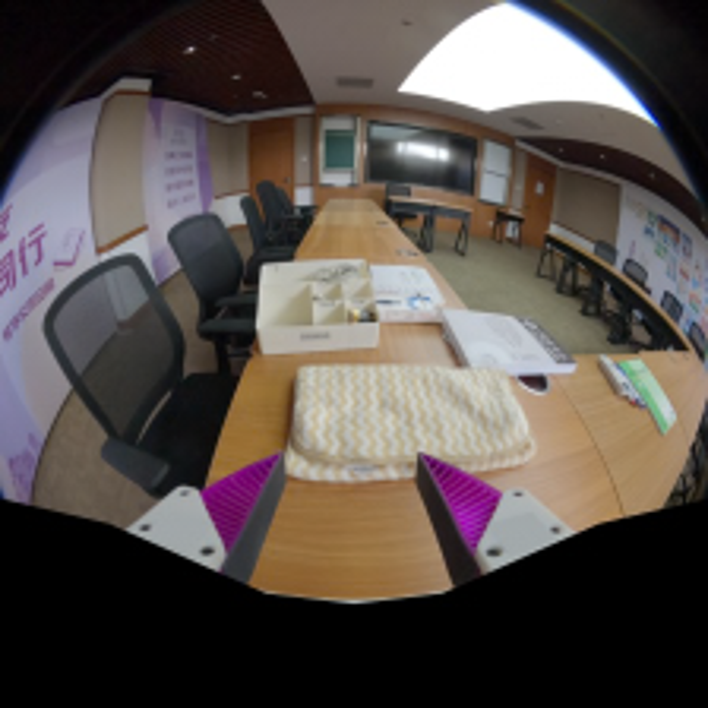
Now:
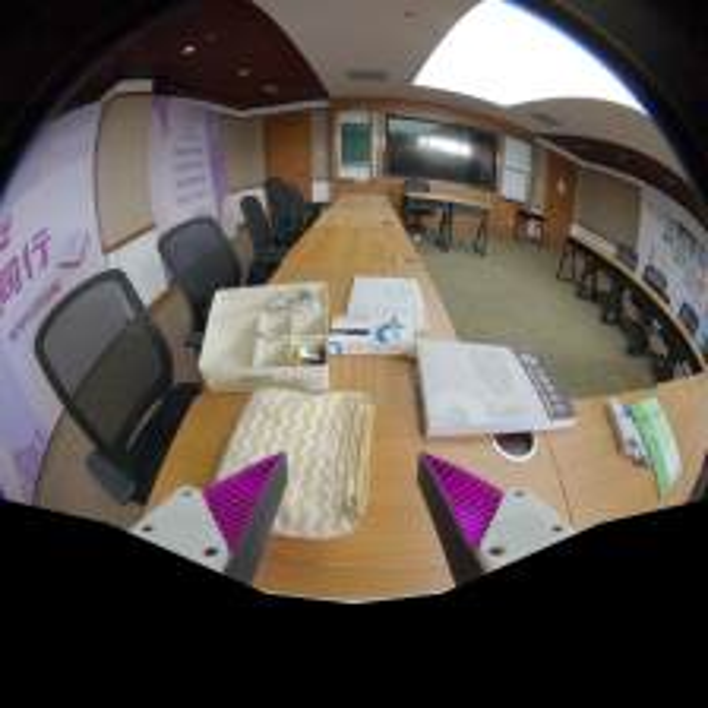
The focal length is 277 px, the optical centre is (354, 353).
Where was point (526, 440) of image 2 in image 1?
[541, 382]
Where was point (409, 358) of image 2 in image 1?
[436, 323]
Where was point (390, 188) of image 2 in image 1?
[372, 192]
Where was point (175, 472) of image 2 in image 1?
[241, 426]
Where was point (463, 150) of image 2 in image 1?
[441, 155]
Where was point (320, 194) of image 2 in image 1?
[303, 199]
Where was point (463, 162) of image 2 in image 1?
[440, 167]
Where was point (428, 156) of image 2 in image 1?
[406, 162]
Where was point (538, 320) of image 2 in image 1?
[521, 314]
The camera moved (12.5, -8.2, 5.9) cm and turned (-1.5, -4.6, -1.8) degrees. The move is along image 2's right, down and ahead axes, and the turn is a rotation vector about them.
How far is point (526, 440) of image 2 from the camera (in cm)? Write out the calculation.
Same point in image 1: (541, 382)
Lens distortion: too large to triangulate
Depth by eye ~ 35.3 cm
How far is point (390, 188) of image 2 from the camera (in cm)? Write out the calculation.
Same point in image 1: (372, 192)
Lens distortion: too large to triangulate
Depth by eye ~ 453.9 cm
